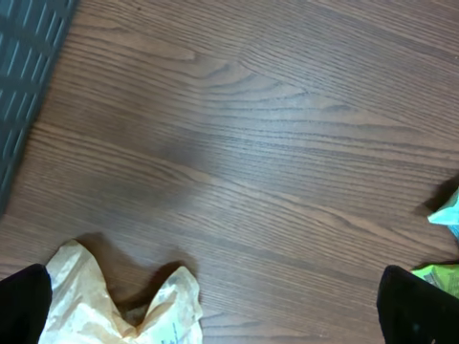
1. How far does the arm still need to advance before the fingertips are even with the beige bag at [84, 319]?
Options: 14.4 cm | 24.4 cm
14.4 cm
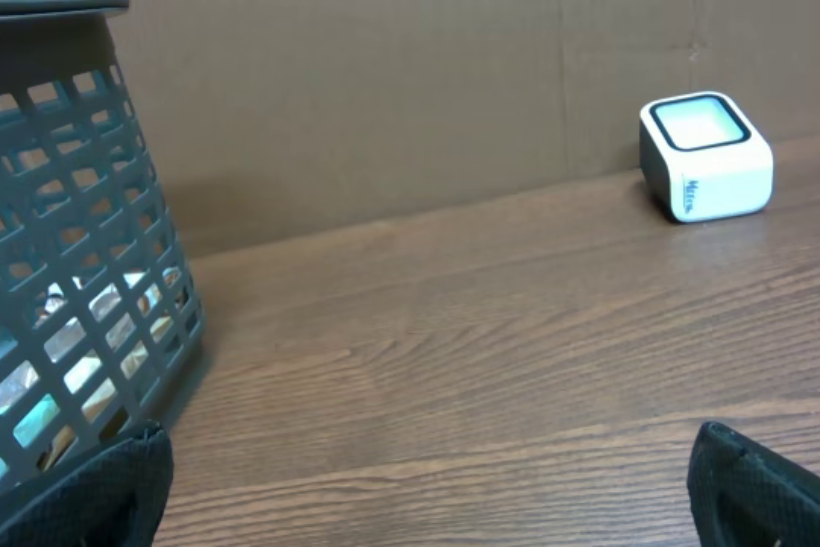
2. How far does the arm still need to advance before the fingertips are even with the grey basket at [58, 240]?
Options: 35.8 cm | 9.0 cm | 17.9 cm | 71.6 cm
17.9 cm
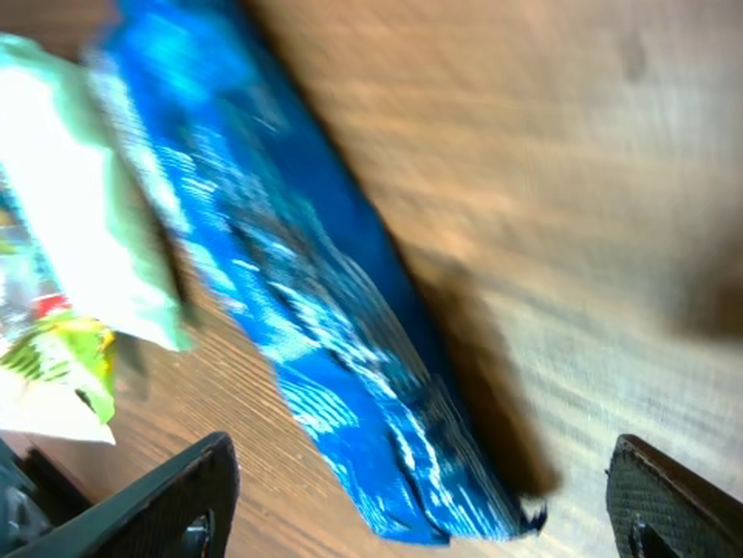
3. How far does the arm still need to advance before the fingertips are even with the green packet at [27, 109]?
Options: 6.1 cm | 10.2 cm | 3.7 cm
10.2 cm
